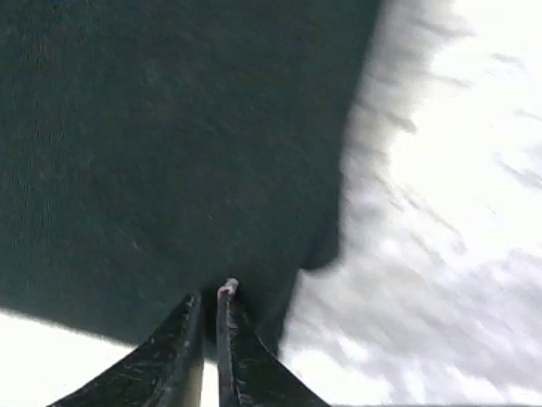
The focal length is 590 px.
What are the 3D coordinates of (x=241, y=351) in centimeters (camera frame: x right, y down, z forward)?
(-0.5, 2.6, 10.2)

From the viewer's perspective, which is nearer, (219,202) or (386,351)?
(219,202)

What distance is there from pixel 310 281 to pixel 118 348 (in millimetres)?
69

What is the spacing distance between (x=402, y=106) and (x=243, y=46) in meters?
0.039

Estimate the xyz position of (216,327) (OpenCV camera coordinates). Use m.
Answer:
(-0.011, 0.026, 0.121)

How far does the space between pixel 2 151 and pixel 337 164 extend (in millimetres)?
81

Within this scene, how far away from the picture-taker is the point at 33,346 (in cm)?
19.1

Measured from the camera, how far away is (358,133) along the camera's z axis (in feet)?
0.458

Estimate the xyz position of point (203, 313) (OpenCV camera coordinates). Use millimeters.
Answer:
(-15, 25, 131)

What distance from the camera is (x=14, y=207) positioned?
146 mm

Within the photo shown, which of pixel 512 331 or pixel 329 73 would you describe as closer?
pixel 329 73

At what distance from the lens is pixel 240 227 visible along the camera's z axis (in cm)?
14.1

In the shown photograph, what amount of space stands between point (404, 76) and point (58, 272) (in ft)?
0.328

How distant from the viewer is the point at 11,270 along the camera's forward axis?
6.11 inches

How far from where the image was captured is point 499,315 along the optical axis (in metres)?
0.153

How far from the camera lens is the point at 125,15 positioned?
0.405 ft

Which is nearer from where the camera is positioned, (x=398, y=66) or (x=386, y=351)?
(x=398, y=66)

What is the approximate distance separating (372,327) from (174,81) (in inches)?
3.34

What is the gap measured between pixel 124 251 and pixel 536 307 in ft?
0.346

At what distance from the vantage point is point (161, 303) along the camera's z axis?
154mm

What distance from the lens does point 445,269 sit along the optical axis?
150 mm
